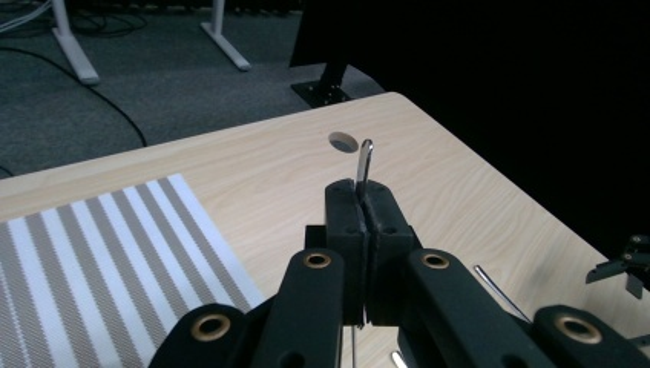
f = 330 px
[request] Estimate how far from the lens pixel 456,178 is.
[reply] 54.7 centimetres.
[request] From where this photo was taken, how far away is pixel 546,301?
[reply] 42.0 centimetres.
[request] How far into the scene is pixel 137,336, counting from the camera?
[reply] 25.4 centimetres.
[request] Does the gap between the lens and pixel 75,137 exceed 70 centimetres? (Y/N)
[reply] Y.
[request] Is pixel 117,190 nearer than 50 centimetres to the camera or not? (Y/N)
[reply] Y.
